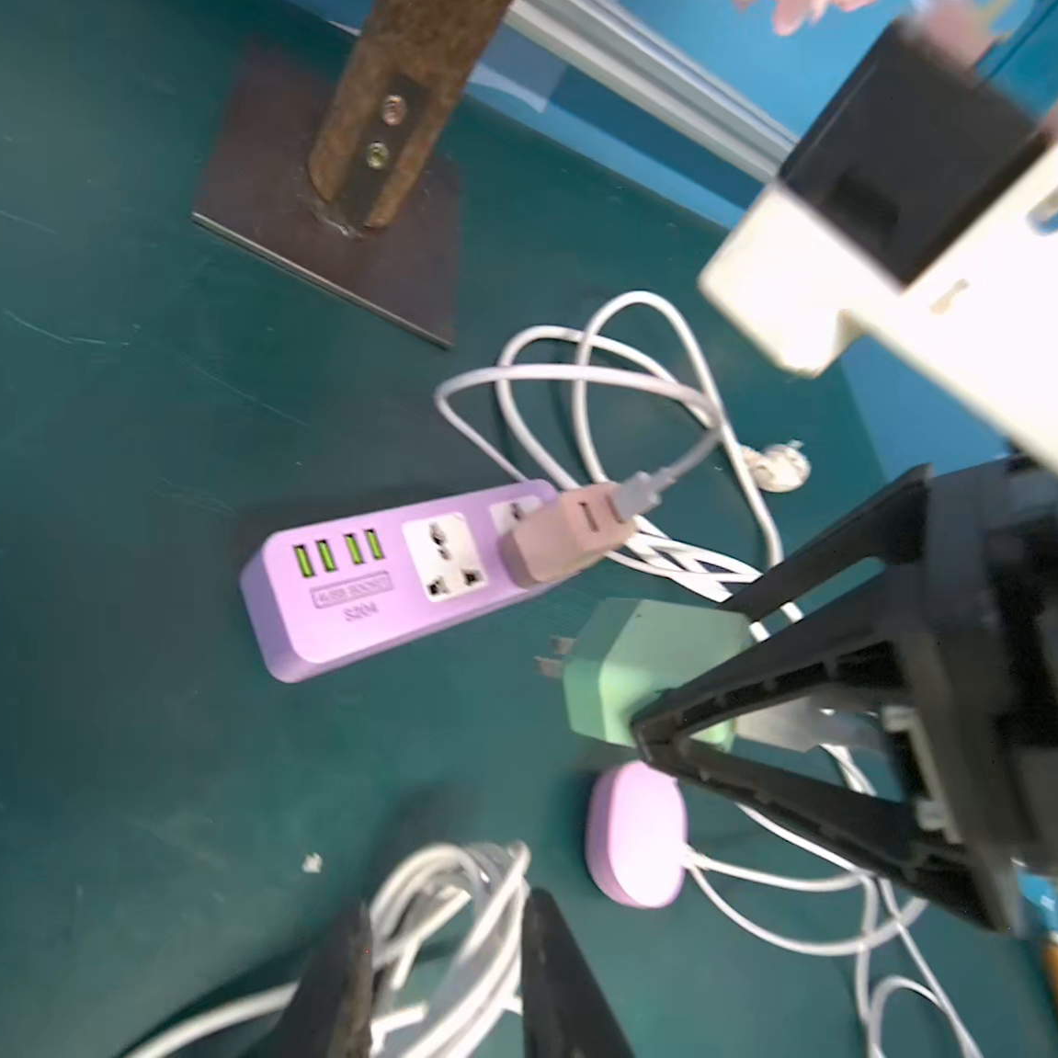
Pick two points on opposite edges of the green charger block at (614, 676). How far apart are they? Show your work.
Real size ≈ 5.0 cm
Edge pixels: (568, 717), (696, 606)
Apparent size = √((696 - 568)² + (717 - 606)²) = 169 px
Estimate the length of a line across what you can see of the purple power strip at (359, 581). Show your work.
Real size ≈ 11.4 cm
Edge pixels: (252, 619), (508, 529)
Apparent size = √((508 - 252)² + (619 - 529)²) = 271 px
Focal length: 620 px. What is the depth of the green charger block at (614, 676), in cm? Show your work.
Depth = focal length × real size / apparent size = 620 × 5.0 / 169 = 18.3 cm
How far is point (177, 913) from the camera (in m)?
0.199
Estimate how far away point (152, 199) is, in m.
0.276
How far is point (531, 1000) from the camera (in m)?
0.076
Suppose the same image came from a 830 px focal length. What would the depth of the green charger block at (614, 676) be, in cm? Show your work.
Depth = focal length × real size / apparent size = 830 × 5.0 / 169 = 24.6 cm
